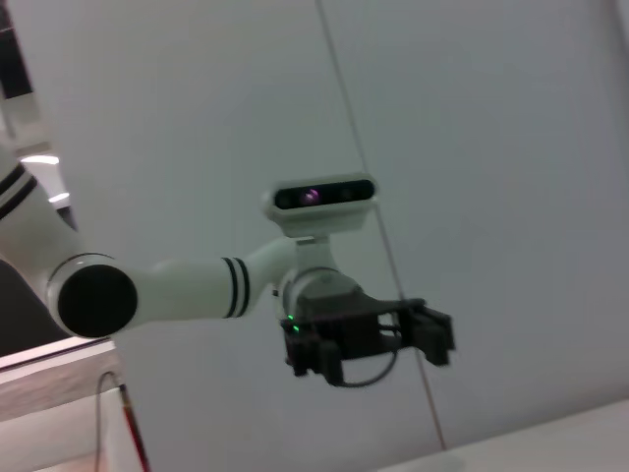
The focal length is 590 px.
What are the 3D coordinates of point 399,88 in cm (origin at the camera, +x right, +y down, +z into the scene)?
(10.1, -19.3, 77.0)

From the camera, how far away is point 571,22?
785 mm

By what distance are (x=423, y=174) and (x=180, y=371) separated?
0.40 m

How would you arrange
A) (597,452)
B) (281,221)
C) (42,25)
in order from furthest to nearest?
(42,25), (597,452), (281,221)

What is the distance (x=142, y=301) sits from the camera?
0.48 m

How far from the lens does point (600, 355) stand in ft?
2.59

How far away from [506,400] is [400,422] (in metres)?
0.14

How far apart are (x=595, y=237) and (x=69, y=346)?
15.576ft

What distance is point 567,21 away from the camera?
785mm

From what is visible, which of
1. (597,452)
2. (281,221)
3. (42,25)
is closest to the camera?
(281,221)

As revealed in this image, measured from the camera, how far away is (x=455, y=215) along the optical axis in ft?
2.54

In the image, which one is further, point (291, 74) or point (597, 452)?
point (291, 74)

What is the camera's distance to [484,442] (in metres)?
0.73

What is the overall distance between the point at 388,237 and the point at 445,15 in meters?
0.30

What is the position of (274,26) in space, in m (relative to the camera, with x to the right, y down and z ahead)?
(-0.059, -0.268, 0.759)

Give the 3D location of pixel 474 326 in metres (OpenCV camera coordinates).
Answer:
(0.200, 0.117, 0.780)

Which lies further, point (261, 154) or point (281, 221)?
point (261, 154)

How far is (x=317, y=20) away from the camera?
762mm

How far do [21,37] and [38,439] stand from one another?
3143 mm

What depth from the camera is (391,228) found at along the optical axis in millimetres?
772

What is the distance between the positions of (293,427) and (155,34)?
526mm

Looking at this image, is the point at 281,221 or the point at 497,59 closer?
the point at 281,221

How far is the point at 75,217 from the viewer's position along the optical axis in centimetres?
75.8
